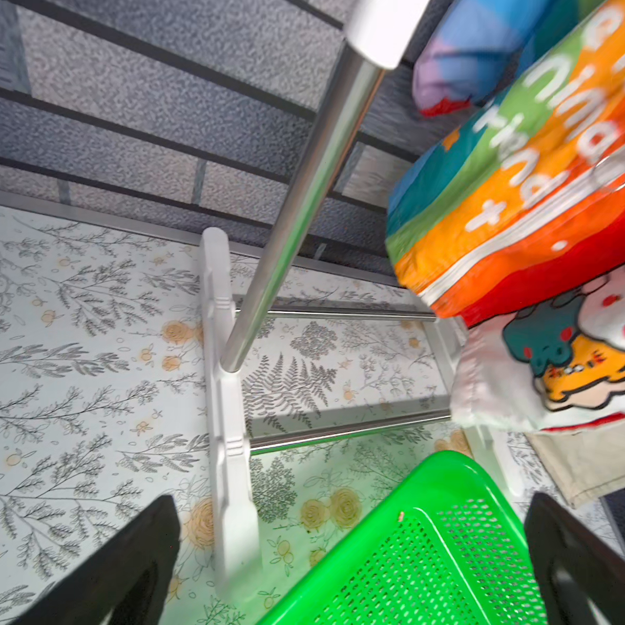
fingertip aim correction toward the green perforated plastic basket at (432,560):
Right by 9.9 cm; down by 35.0 cm.
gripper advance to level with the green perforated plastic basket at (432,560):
18.5 cm.
